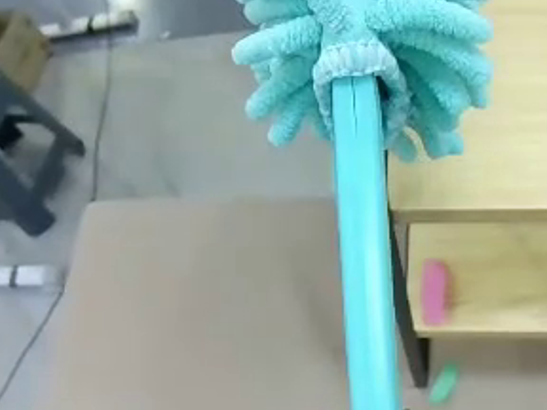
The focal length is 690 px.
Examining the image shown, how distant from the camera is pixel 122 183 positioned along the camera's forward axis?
196.5 cm

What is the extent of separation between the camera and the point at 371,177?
13.3 cm

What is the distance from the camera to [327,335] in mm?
652

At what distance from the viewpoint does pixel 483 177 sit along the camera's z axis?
0.315 metres

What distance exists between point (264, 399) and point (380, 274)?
0.535 meters

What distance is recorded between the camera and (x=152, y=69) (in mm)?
2168

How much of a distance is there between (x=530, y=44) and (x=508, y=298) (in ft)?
0.637

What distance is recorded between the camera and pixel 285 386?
637mm

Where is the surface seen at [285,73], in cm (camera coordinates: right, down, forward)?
(0.2, -2.8, 14.6)

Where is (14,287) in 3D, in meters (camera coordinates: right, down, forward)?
(-0.743, 0.225, 1.869)

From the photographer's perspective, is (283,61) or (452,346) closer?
(283,61)

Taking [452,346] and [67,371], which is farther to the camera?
[67,371]

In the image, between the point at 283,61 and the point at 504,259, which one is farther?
the point at 504,259

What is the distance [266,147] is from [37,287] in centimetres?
75.1

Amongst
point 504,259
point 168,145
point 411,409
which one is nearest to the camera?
point 504,259

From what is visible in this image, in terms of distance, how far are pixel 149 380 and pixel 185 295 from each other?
97 mm

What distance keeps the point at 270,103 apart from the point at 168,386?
1.846 feet

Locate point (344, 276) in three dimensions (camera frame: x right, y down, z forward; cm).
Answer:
(1.4, 1.4, 13.2)

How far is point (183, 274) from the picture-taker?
2.382 feet

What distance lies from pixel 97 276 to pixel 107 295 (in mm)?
29

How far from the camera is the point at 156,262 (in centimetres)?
74.2

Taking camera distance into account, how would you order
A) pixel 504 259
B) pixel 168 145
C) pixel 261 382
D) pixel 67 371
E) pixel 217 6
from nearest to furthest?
pixel 504 259 < pixel 261 382 < pixel 67 371 < pixel 168 145 < pixel 217 6

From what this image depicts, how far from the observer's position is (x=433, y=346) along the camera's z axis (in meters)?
0.620
